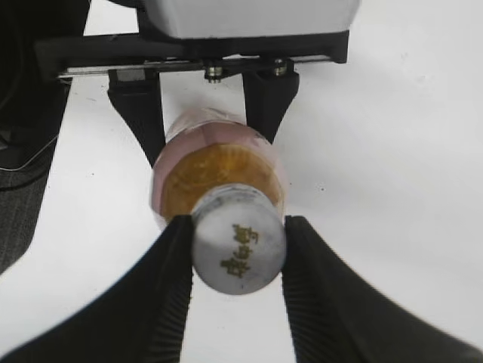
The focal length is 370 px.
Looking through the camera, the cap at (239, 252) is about 10.6 centimeters away.
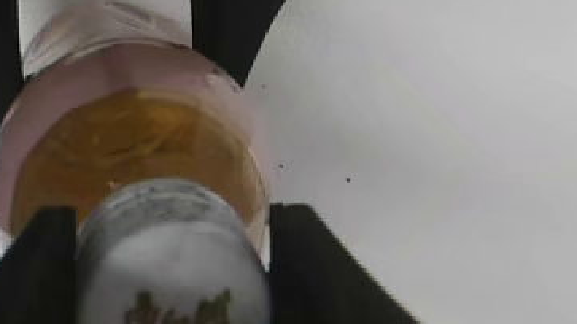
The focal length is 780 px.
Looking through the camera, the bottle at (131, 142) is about 14.2 centimeters away.
